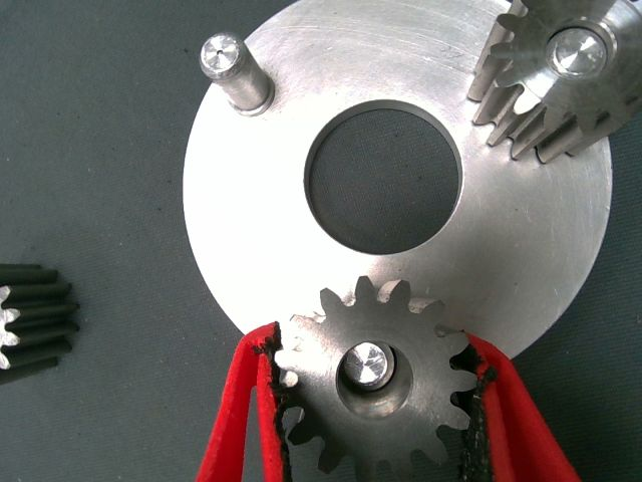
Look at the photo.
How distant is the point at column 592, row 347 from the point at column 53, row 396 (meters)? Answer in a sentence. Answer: The real-world distance between the point at column 53, row 396 and the point at column 592, row 347 is approximately 0.181 m.
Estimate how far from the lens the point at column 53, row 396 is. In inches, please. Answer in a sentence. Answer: The distance from the camera to the point at column 53, row 396 is 5.5 in.
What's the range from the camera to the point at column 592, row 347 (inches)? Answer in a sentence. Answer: The camera sees the point at column 592, row 347 at a depth of 4.6 in.
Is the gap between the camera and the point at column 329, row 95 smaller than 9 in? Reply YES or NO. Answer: YES
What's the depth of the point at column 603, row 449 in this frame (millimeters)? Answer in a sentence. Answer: Measured from the camera, the point at column 603, row 449 is 114 mm away.
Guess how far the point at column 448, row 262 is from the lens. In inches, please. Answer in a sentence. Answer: The camera is separated from the point at column 448, row 262 by 4.6 in.
